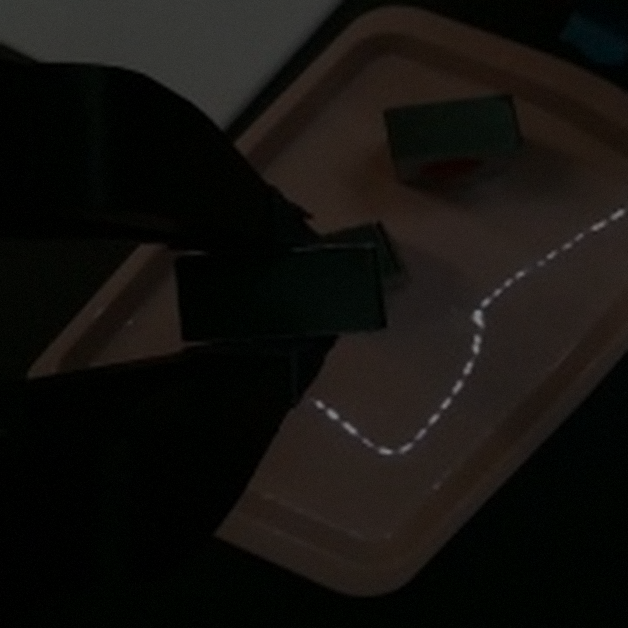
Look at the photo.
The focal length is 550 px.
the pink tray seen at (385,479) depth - 23 centimetres
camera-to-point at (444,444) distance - 23 centimetres
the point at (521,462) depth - 22 centimetres
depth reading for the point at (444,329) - 23 centimetres
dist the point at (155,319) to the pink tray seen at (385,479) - 10 centimetres
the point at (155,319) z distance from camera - 24 centimetres
